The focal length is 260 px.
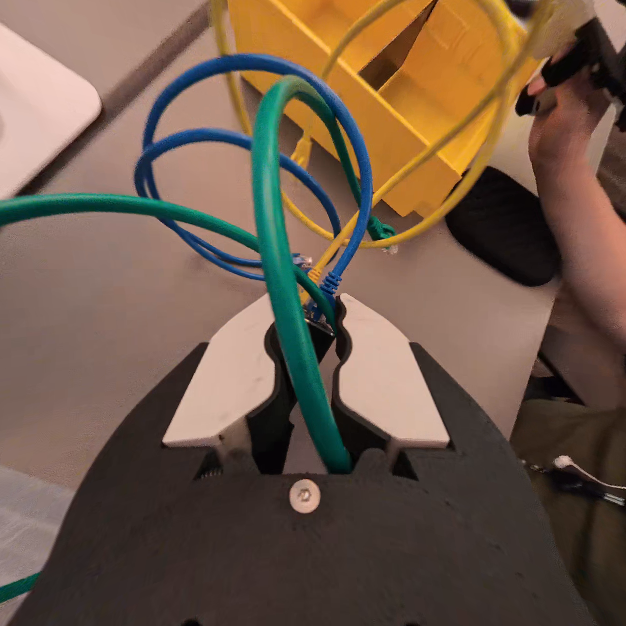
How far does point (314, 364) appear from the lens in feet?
0.205

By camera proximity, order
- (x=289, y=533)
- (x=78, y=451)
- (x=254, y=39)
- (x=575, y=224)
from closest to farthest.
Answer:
1. (x=289, y=533)
2. (x=78, y=451)
3. (x=254, y=39)
4. (x=575, y=224)

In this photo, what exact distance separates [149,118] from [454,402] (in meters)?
0.201

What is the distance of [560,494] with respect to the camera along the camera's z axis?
1.092ft

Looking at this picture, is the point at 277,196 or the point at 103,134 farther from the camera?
the point at 103,134

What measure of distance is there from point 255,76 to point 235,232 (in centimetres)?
30.8

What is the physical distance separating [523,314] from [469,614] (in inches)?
16.62

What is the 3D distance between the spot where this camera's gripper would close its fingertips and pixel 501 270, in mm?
339

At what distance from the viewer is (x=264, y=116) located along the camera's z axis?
0.215 ft

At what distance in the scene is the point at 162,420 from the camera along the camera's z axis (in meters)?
0.068

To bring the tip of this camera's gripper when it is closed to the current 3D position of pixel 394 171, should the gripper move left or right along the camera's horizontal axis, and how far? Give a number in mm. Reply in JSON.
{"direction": "right", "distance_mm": 89}

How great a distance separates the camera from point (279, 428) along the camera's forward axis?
0.075 meters

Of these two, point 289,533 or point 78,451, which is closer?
point 289,533

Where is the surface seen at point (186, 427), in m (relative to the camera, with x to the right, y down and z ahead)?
(-0.032, 0.029, 0.066)

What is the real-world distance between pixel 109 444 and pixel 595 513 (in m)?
0.481

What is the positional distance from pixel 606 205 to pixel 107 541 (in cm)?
52.9

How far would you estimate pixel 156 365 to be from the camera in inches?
9.83

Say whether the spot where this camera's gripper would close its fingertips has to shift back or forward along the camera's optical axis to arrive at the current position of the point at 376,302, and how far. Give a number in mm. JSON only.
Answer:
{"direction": "forward", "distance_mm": 170}

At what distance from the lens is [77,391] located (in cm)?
23.2

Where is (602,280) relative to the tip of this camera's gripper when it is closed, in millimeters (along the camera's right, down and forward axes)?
(397, -36, 216)

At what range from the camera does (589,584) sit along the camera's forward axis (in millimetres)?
275

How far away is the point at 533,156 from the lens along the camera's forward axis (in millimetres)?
337

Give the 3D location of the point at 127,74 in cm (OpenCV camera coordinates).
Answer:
(-20.2, -26.0, 28.6)

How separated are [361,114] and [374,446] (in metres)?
0.297

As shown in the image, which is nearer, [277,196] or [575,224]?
[277,196]

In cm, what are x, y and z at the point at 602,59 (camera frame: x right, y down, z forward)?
(25.4, -22.3, 23.0)

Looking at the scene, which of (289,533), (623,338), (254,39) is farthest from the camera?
(623,338)
